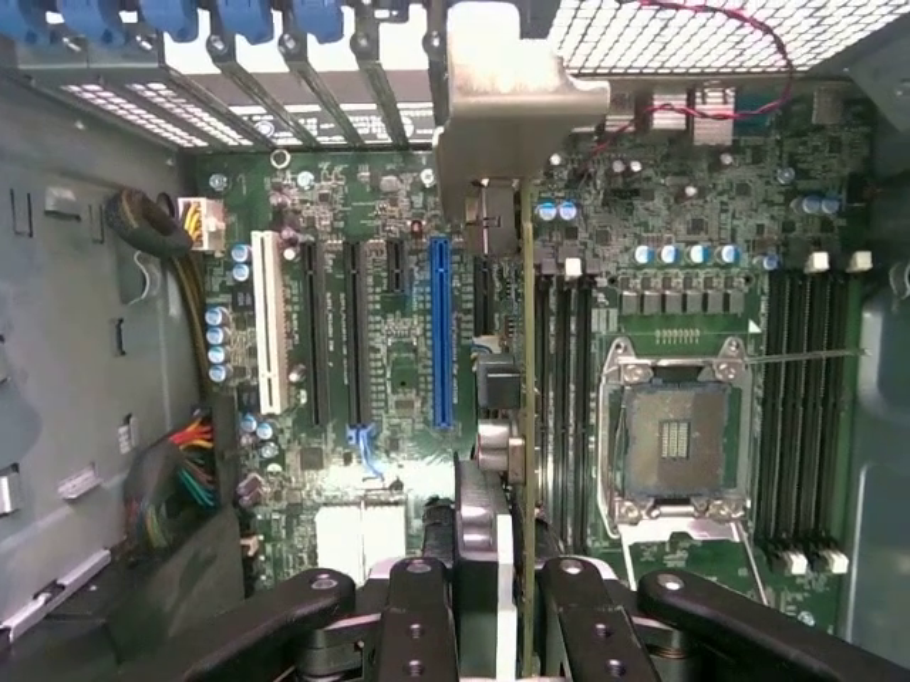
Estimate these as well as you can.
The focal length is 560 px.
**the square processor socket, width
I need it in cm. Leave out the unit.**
4.8

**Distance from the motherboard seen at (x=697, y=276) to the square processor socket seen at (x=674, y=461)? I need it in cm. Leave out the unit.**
9.2

